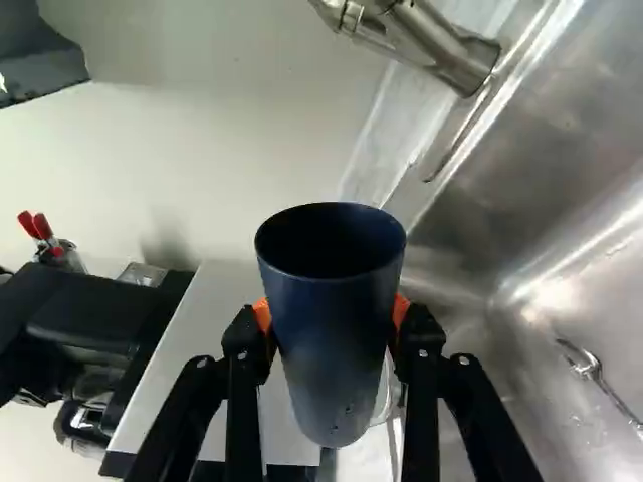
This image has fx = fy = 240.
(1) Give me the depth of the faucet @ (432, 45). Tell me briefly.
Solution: Close to 21.7 centimeters.
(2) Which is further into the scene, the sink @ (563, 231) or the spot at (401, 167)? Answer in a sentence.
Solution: It's the spot at (401, 167).
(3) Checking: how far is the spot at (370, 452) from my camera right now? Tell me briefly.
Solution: About 30.2 centimeters from the camera.
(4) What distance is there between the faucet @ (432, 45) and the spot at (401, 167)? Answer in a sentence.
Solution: It's about 20.5 centimeters.
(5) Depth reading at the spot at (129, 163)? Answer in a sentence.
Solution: The camera is 45.8 centimeters from the spot at (129, 163).
